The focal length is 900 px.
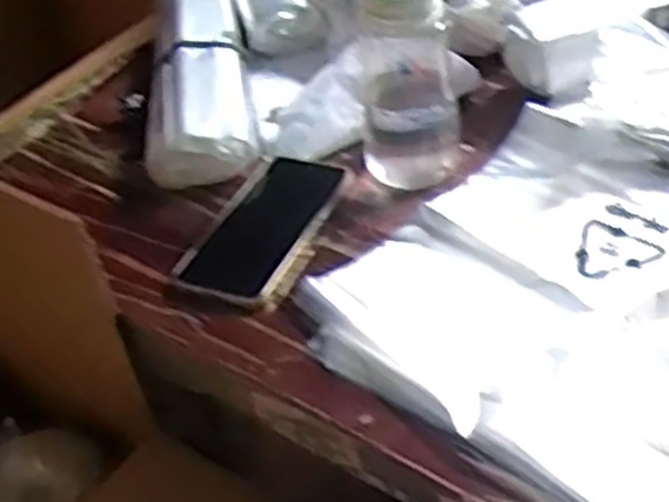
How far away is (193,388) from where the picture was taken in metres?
0.73

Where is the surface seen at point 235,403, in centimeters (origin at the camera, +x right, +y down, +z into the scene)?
(-7.7, 12.0, 74.3)

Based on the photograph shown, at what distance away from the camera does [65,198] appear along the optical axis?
2.646 feet

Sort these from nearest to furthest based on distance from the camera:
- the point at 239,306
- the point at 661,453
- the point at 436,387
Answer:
the point at 661,453 < the point at 436,387 < the point at 239,306

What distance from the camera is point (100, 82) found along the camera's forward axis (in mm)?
954

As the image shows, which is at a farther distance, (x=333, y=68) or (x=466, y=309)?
(x=333, y=68)

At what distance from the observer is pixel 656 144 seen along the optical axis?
2.262 feet

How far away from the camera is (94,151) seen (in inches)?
33.73

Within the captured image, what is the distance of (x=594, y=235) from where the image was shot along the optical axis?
66.9 centimetres

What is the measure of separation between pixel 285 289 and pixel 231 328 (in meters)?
0.05

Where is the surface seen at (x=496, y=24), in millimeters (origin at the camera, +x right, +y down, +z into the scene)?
(151, -211, 819)

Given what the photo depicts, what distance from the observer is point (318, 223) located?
0.73m

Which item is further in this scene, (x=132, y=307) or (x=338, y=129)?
(x=338, y=129)

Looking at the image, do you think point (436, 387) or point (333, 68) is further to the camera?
point (333, 68)

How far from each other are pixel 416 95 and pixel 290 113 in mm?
128

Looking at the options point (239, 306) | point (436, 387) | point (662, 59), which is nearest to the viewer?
point (436, 387)

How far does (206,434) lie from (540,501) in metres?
0.32

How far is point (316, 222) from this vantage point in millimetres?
726

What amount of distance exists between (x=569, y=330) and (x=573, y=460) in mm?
99

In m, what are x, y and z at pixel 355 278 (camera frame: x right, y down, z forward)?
(0.016, 0.020, 0.679)

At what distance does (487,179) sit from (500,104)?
0.453 ft

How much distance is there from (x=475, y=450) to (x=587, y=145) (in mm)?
268

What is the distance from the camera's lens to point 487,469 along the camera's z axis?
54.4cm
